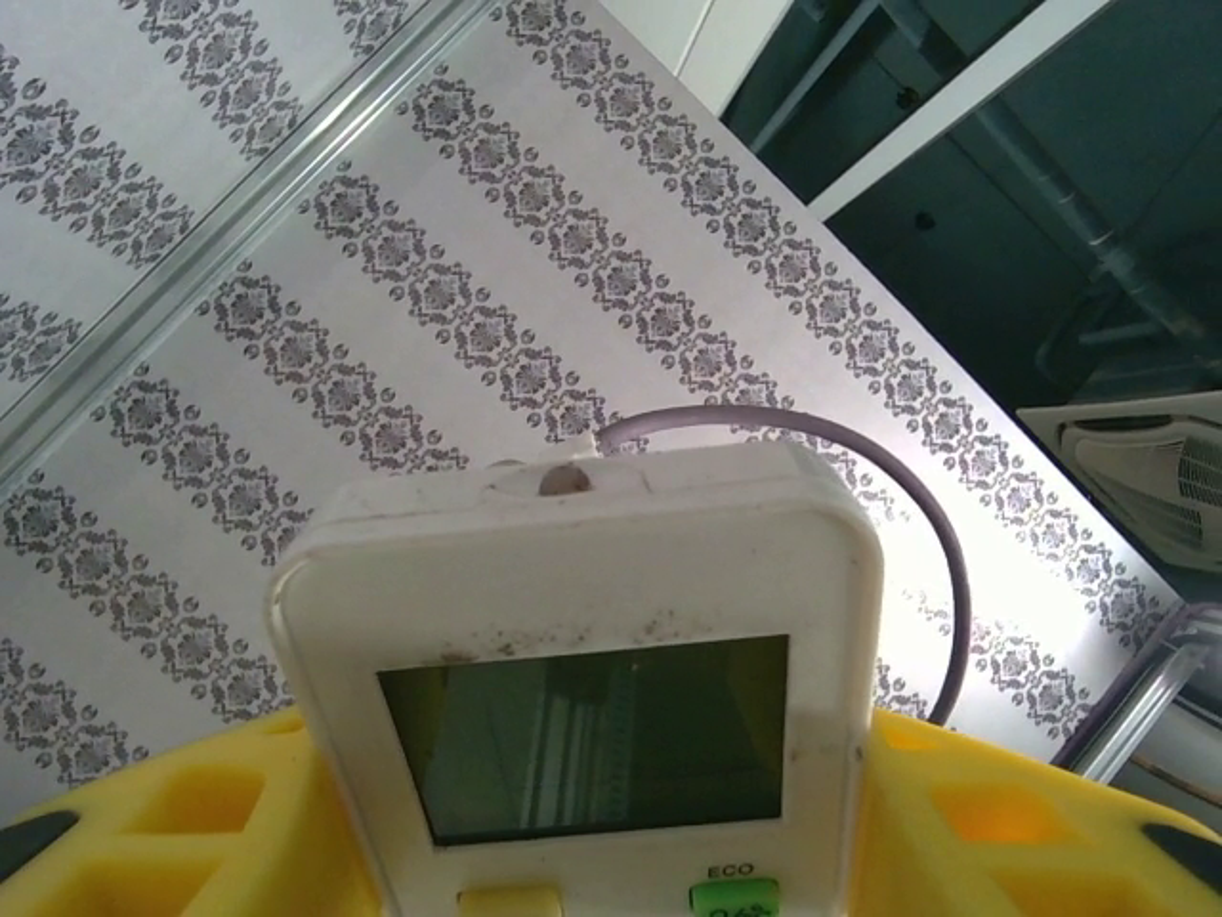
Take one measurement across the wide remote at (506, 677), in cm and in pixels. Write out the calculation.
True span ≈ 5.4 cm
Opposite edges: (287, 677), (873, 677)
Span in the image = 873 - 287 = 586 px
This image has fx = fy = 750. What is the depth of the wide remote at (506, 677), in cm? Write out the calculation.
Depth = focal length × true span / span in the image = 750 × 5.4 / 586 = 6.9 cm
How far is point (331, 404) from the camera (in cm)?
71.6
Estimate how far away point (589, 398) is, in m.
0.750
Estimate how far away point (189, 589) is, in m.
0.699
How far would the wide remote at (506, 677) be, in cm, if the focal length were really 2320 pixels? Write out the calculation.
Depth = focal length × true span / span in the image = 2320 × 5.4 / 586 = 21.4 cm
